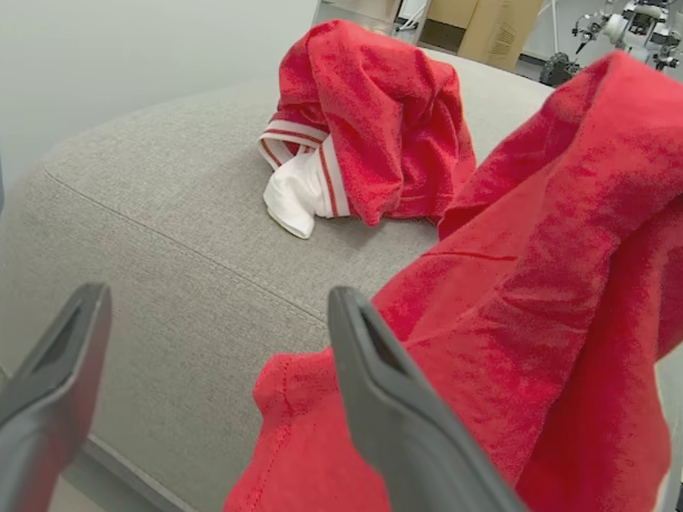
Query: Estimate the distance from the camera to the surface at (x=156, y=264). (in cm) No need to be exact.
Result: 38cm
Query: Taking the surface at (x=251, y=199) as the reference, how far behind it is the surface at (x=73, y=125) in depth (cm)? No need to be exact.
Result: 36cm
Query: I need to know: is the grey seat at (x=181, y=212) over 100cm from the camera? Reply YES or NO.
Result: NO
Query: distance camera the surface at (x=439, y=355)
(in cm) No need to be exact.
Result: 18cm
